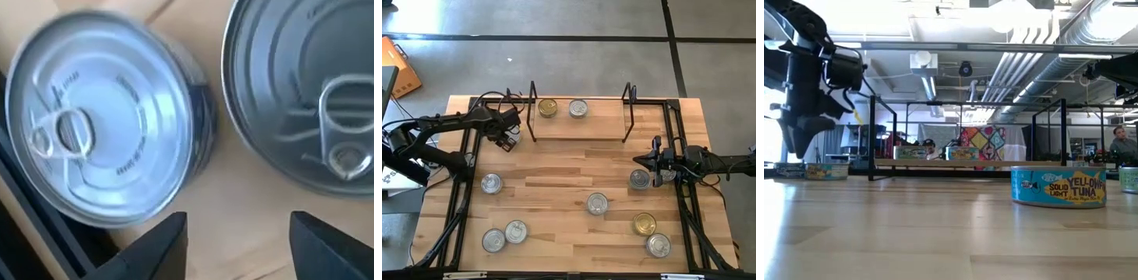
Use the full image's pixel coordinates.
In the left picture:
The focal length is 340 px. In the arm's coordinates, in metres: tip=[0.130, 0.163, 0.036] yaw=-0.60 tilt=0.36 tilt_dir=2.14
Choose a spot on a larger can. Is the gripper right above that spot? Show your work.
Larger can: at (373, 77)
Spot straight below the gripper: (269, 190)
Gap right in the picture ≈ 0.035 m
Gap up in the picture ≈ 0.047 m
Picture right, in the arm's axes = (cos(yaw), sin(yaw)) = (cos(-0.60), sin(-0.60)) = (0.825, -0.565)
Picture up, in the arm's axes = (-sin(yaw), cos(yaw)) = (0.565, 0.825)
Move = gap right × picture right + gap up × picture up = 0.035 × (0.825, -0.565) + 0.047 × (0.565, 0.825) = (0.055, 0.019) m
Target = tip + move = (0.130, 0.163) + (0.055, 0.019) = (0.185, 0.182) m
Length of the move = √(0.055² + 0.019²) = 0.058 m
Lined up (within 0.02 m)? 0.058 ≥ 0.02, so no
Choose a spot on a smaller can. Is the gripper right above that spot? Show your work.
Smaller can: at (100, 135)
Spot straight below the gripper: (269, 190)
Gap right in the picture ≈ -0.061 m
Gap up in the picture ≈ 0.026 m
Picture right, in the arm's axes = (cos(yaw), sin(yaw)) = (cos(-0.60), sin(-0.60)) = (0.825, -0.565)
Picture up, in the arm's axes = (-sin(yaw), cos(yaw)) = (0.565, 0.825)
Move = gap right × picture right + gap up × picture up = -0.061 × (0.825, -0.565) + 0.026 × (0.565, 0.825) = (-0.036, 0.056) m
Target = tip + move = (0.130, 0.163) + (-0.036, 0.056) = (0.094, 0.219) m
Length of the move = √((-0.036)² + 0.056²) = 0.067 m
Lined up (within 0.02 m)? 0.067 ≥ 0.02, so no
